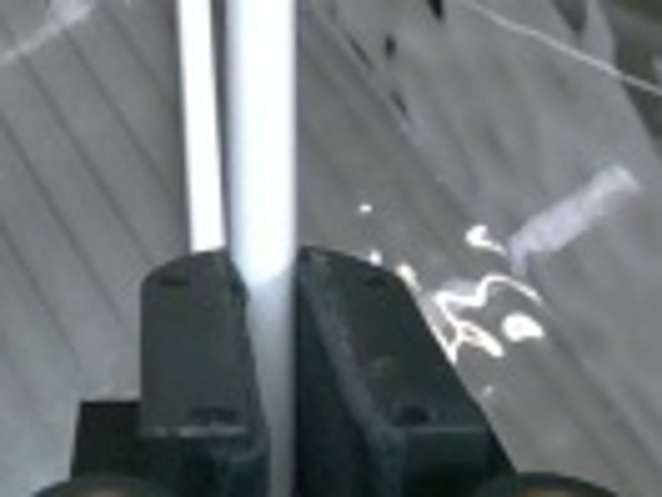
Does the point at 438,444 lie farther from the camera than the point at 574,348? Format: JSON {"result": false}
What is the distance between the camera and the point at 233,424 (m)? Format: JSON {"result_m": 0.075}
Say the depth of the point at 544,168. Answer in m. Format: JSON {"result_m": 0.187}
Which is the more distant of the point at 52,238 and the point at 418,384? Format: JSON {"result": "point at 52,238"}
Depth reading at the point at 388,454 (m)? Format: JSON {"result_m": 0.074}
